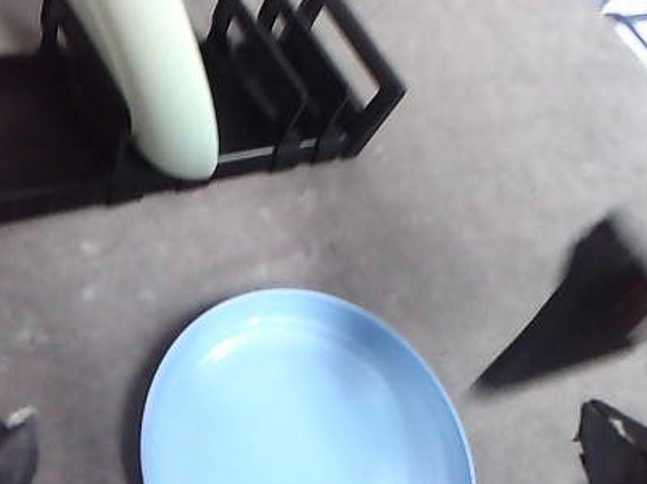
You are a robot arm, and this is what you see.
Q: nearer the camera? the point at column 216, row 449 or the point at column 625, row 471
1) the point at column 216, row 449
2) the point at column 625, row 471
A: 2
Q: nearer the camera? the point at column 7, row 357 or the point at column 65, row 132
1) the point at column 65, row 132
2) the point at column 7, row 357
A: 2
Q: nearer the camera? the point at column 176, row 370 or the point at column 462, row 296
1) the point at column 176, row 370
2) the point at column 462, row 296
A: 1
Q: At what distance from the camera does the point at column 531, row 174 appear?
1) 70.0cm
2) 140.2cm
A: 1
Q: Distance from the point at column 625, row 471 to the point at column 176, row 370?
1) 50.0cm
2) 30.9cm
3) 81.0cm
4) 19.1cm
A: 2
Q: What's the 3D distance the point at column 216, row 449 to the point at column 462, row 296?
1) 245.8cm
2) 53.0cm
3) 24.6cm
4) 114.2cm
A: 3
Q: Judging from the image, how far is the point at column 7, row 357 from the point at column 65, row 132?
1) 25.1cm
2) 15.7cm
3) 9.9cm
4) 39.9cm
A: 2
